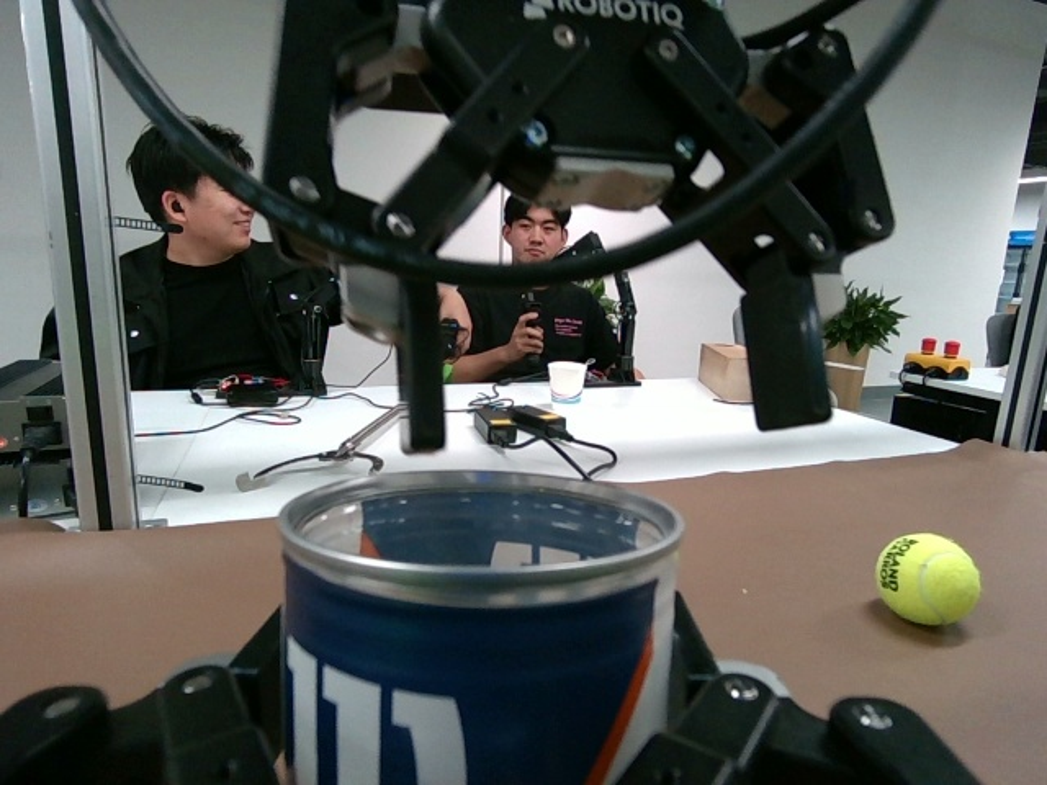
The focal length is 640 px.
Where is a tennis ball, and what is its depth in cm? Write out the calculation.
Location: (928, 579)
Opposite edges: (928, 533), (928, 623)
Size in pixels = 623 - 533 = 90 px
Actual size ≈ 6.5 cm
Distance = focal length × actual size / size in pixels = 640 × 6.5 / 90 = 46.2 cm
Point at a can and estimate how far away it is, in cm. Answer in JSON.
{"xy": [478, 617], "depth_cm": 8.8}
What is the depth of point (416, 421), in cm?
15.3
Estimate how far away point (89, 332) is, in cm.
50.7
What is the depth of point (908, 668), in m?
0.421
